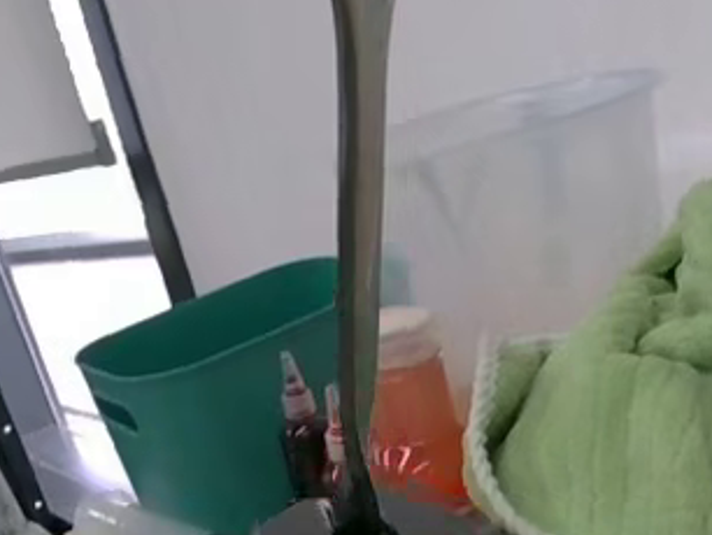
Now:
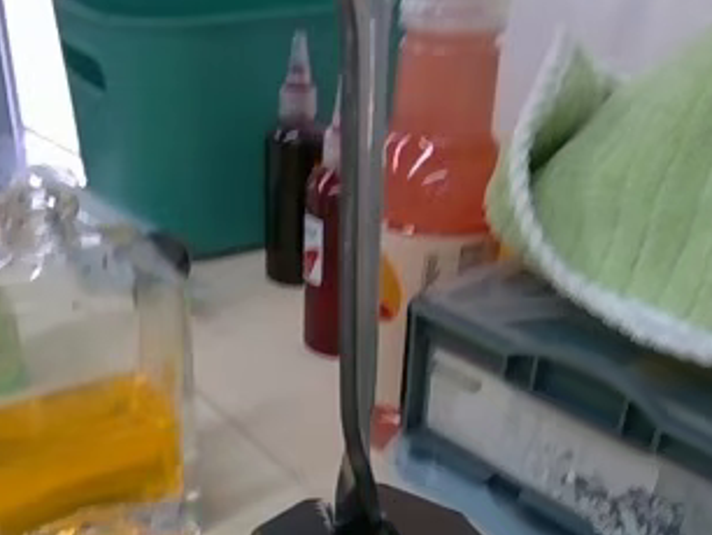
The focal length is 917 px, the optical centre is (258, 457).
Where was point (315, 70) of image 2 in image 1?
[305, 376]
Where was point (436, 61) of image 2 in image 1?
[395, 386]
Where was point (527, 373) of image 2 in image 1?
out of view
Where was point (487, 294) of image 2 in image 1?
out of view
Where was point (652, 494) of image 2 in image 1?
out of view
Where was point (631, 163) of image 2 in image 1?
[567, 437]
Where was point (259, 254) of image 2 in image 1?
hidden
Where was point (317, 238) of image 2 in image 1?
hidden
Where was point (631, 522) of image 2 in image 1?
out of view
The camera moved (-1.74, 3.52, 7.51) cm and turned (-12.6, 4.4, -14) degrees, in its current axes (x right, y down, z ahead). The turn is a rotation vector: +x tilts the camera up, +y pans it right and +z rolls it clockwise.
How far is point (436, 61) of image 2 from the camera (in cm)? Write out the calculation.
Match in image 1: (395, 386)
Lens distortion: small
With the camera's turn undone = (395, 386) rotated by (12.6, -4.4, 14) degrees = (366, 208)
Parallax in y = 208 - 61 = 147 px
Pixels from centre = 208 - 457 = -249 px
Depth = (focal length · move down - pixels from centre · move ahead) / parallax = (917 · 3.52 - (-249) · 7.51) / 147 = (3227.84 - (-1869.99)) / 147 = 5097.83 / 147 = 34.7 cm
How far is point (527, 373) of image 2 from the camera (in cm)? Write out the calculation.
Match in image 1: out of view, so can't triangulate
Depth by eye ≈ 31.2 cm
